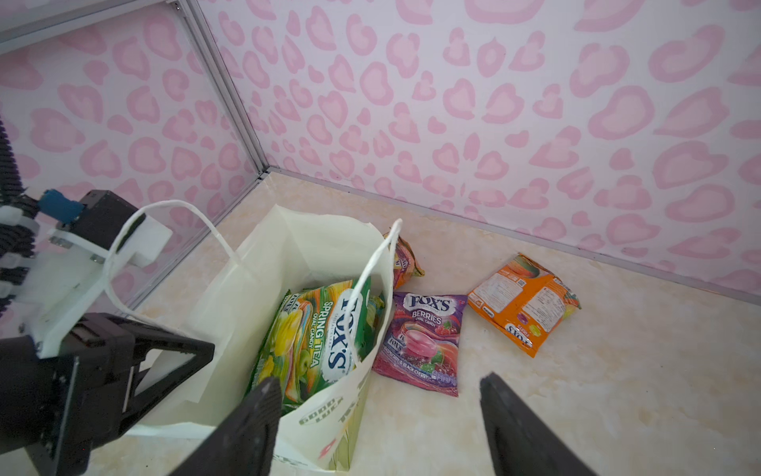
distance left right from fingers to the purple snack near (425,342)? Use meters.

right by 0.071

In the approach direction, what's the distance between the fingertips and the purple snack near (425,342)? Use meters. Digits only.

0.242

Which direction and how far sideways to align the fingertips with the orange snack near (524,304)? Use meters.

right by 0.243

gripper pushed 0.5 m where it points... still short of the orange snack near (524,304)? True or false?

false

